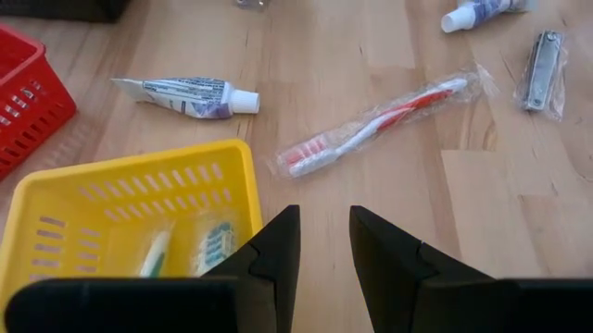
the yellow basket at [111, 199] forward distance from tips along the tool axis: 5.2 cm
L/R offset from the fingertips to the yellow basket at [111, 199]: left: 11.4 cm
